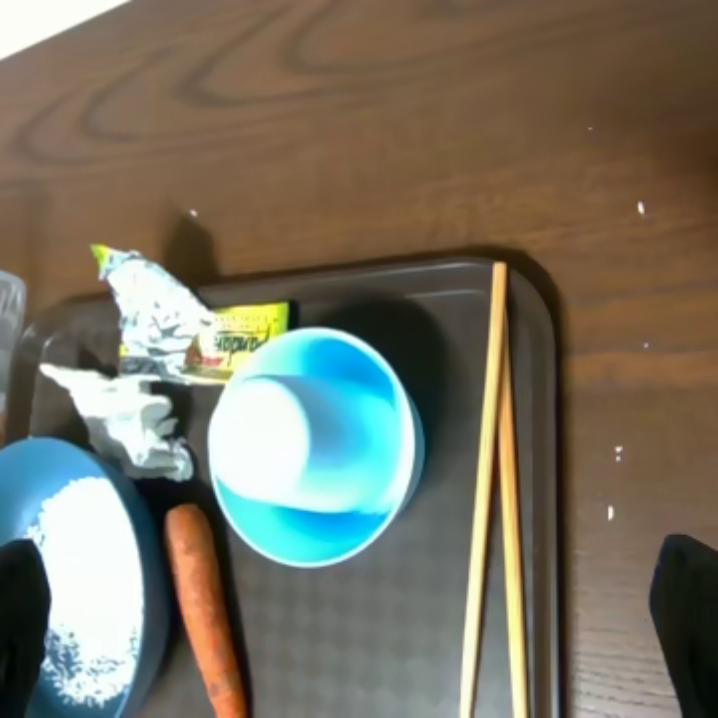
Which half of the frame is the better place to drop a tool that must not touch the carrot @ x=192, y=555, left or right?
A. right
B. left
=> A.
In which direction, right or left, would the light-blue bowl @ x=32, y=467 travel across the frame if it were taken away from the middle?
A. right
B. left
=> B.
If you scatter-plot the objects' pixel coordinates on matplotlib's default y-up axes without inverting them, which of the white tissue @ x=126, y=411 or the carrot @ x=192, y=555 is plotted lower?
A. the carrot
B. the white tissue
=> B.
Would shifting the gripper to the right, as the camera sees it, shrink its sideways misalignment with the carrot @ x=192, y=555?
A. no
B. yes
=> A.
